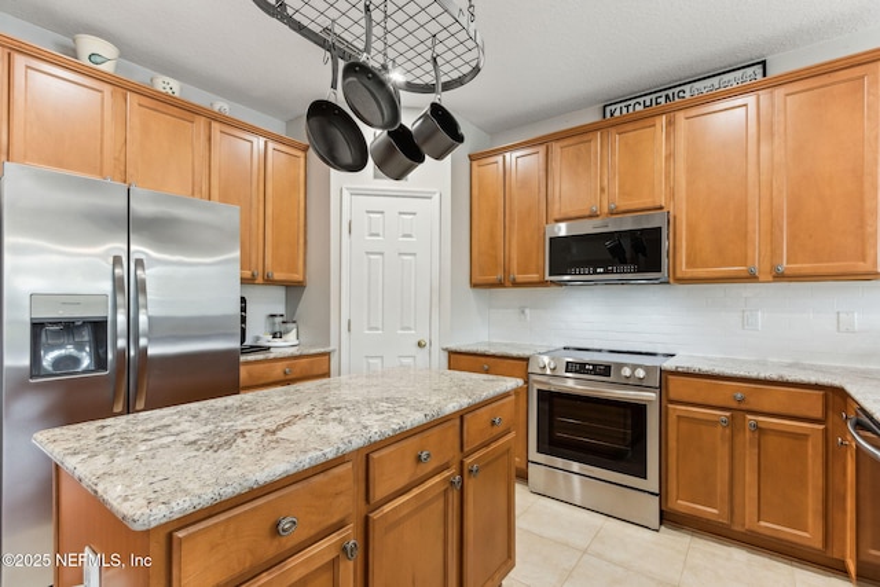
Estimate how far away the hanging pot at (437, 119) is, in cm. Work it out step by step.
Edge pixels: (432, 58), (461, 144)
True span ~ 30.8 cm
Span in the image = sqrt((461 - 432)**2 + (144 - 58)**2) = 91 px
Focal length ~ 420 px
Distance from the camera = focal length * true span / span in the image = 420 * 30.8 / 91 = 142.2 cm
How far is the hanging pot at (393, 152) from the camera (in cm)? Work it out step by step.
Edge pixels: (379, 133), (405, 178)
True span ~ 19.0 cm
Span in the image = sqrt((405 - 379)**2 + (178 - 133)**2) = 52 px
Distance from the camera = focal length * true span / span in the image = 420 * 19.0 / 52 = 153.5 cm
